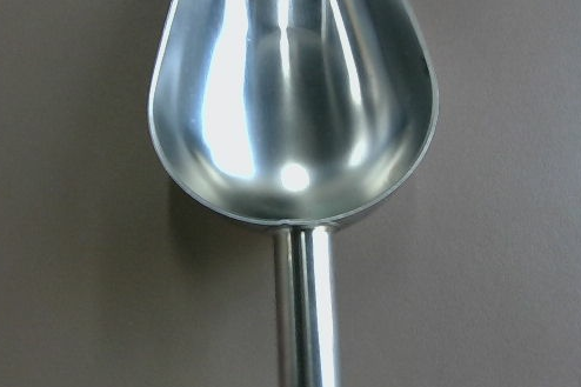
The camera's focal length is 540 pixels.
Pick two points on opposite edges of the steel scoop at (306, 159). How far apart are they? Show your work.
True size ≈ 8.5 cm
Opposite edges: (148, 117), (399, 184)
Size in pixels = sqrt((399 - 148)^2 + (184 - 117)^2) = 260 px
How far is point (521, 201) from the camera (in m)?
0.213
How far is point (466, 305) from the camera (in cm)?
20.3
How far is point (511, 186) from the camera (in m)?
0.215
